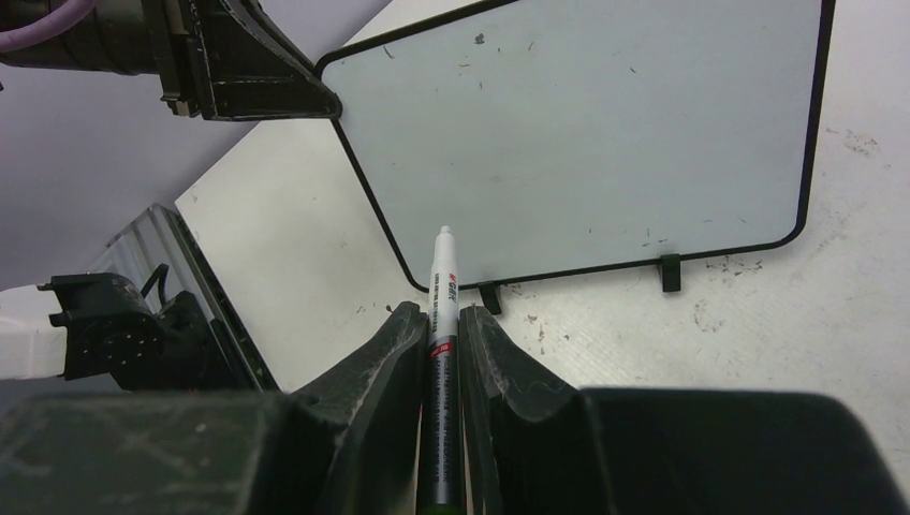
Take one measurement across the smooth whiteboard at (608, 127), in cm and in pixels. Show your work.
Real size: about 30.2 cm
Edges: (353, 161), (819, 100)
Apparent size = sqrt((819 - 353)^2 + (161 - 100)^2) = 470 px
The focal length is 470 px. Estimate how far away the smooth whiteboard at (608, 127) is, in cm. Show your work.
Distance from the camera = focal length * real size / apparent size = 470 * 30.2 / 470 = 30.2 cm
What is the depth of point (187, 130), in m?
0.636
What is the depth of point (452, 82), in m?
0.304
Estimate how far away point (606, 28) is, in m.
0.262
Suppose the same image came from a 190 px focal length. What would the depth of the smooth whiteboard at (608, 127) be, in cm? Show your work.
Distance from the camera = focal length * real size / apparent size = 190 * 30.2 / 470 = 12.2 cm
